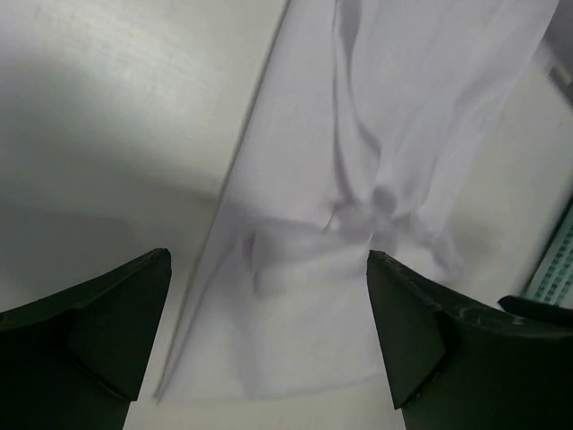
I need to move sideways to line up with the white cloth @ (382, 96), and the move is 0.077 m right.
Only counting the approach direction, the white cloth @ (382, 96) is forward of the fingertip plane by 0.141 m.
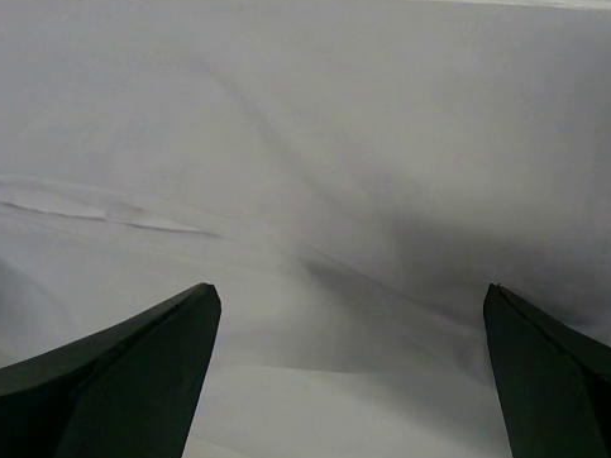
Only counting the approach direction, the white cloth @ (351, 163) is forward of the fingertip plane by 0.050 m.
